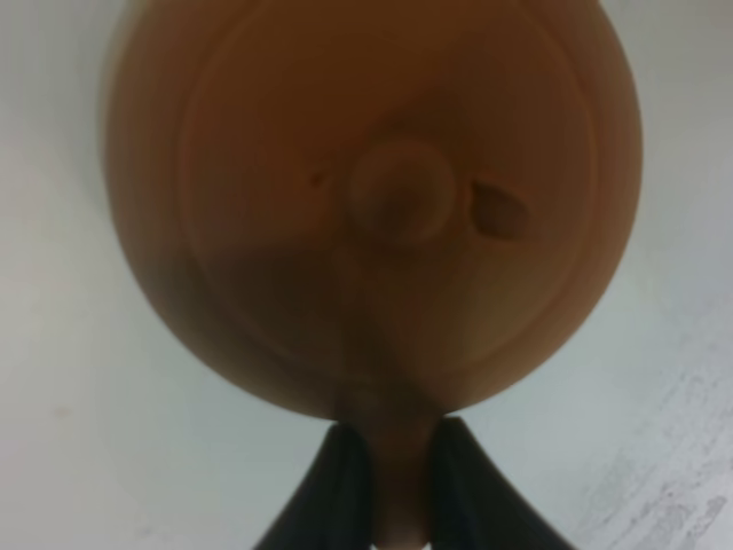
What is the distance between the camera and the point at column 108, row 45? A rough figure will do.
The camera is 0.16 metres from the point at column 108, row 45.
depth of the point at column 220, row 398
A rough figure will do.
The depth is 0.19 metres.
What depth does the camera see the point at column 711, row 422 at? A rough figure will do.
Maybe 0.21 metres.
Tell me which of the point at column 320, row 470 and the point at column 174, row 352 is more distant from the lens.
The point at column 174, row 352 is further.
Estimate the distance that separates the point at column 174, row 352 and the point at column 108, row 45. A rough figure will do.
About 0.08 metres, straight-line.
